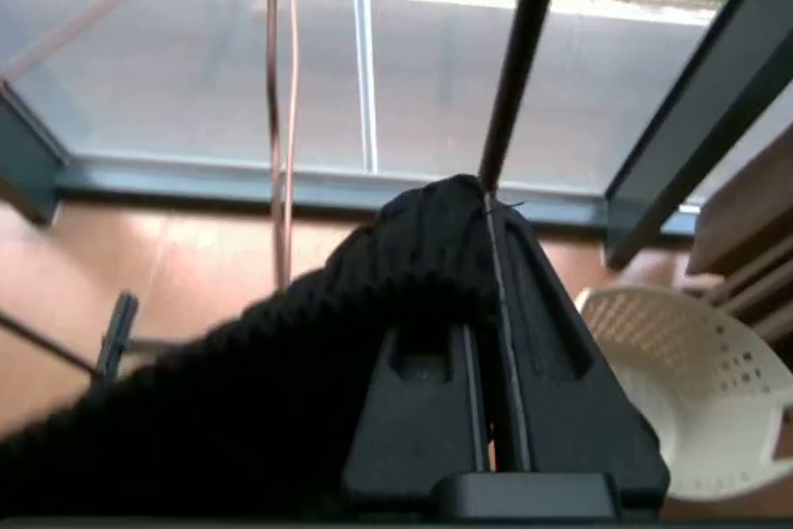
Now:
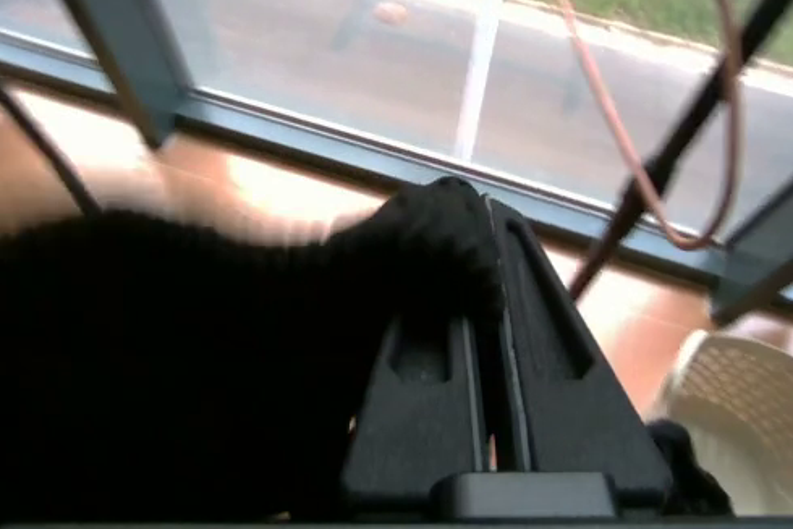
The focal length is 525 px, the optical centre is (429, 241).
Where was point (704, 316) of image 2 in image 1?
[600, 264]
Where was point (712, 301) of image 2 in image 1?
[605, 249]
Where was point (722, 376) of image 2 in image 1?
[619, 318]
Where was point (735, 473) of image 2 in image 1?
[650, 395]
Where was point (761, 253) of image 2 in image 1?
[636, 196]
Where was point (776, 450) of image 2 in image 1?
[678, 368]
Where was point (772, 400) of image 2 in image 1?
[665, 328]
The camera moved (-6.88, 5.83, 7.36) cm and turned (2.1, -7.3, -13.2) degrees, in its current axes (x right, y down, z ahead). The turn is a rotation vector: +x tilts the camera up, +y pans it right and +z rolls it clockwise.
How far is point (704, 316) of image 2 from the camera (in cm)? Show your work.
Match in image 1: (600, 264)
Lens distortion: small
Corrected for the turn = (600, 264) rotated by (-2.1, 7.3, 13.2) degrees = (665, 333)
Parallax in x = 665 - 704 = -39 px
Pixels from centre = 665 - 429 = 236 px
Depth = (focal length · move right - pixels from centre · move ahead) / parallax = (525 · (-6.88) - 236 · 7.36) / (-39) = (-3612 - 1736.96) / (-39) = -5348.96 / (-39) = 137.2 cm
